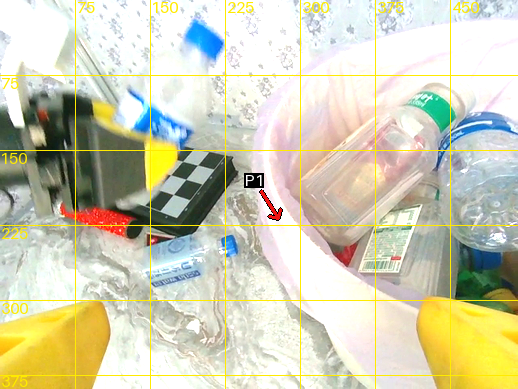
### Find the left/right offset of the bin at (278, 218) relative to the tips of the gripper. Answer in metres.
right by 0.009 meters

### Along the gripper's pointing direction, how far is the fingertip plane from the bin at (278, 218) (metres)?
0.082 meters

